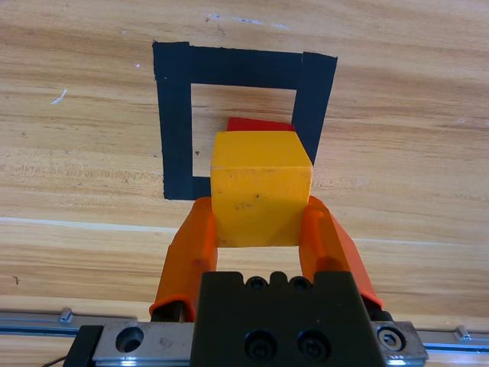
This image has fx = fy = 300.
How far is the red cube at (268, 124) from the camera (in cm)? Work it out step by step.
True size: about 4.0 cm
Opposite edges: (227, 124), (291, 124)
Size in the image = 291 - 227 = 64 px
Depth = focal length * true size / size in the image = 300 * 4.0 / 64 = 18.8 cm
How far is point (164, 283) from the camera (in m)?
0.095
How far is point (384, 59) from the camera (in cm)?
16.6
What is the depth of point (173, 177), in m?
0.207
